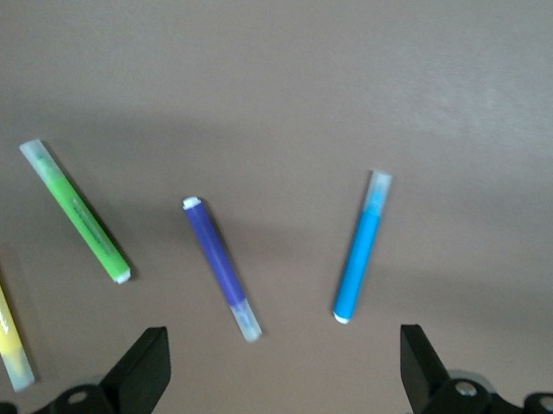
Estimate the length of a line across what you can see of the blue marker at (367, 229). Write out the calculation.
Actual size ≈ 13.3 cm
Edges: (341, 323), (383, 172)
Size in pixels = √((383 - 341)² + (323 - 172)²) = 157 px
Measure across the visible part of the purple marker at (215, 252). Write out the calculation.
Actual size ≈ 13.2 cm
Edges: (190, 198), (255, 338)
Size in pixels = √((255 - 190)² + (338 - 198)²) = 154 px
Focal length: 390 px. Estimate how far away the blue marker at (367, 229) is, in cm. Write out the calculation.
Distance = focal length × actual size / size in pixels = 390 × 13.3 / 157 = 33.0 cm
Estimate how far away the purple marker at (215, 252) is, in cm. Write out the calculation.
Distance = focal length × actual size / size in pixels = 390 × 13.2 / 154 = 33.4 cm
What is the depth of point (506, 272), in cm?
33.9
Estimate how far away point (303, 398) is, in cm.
35.9
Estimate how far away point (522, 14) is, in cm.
30.0
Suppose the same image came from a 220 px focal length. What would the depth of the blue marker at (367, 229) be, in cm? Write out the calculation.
Distance = focal length × actual size / size in pixels = 220 × 13.3 / 157 = 18.6 cm
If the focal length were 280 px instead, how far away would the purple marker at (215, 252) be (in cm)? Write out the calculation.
Distance = focal length × actual size / size in pixels = 280 × 13.2 / 154 = 24.0 cm
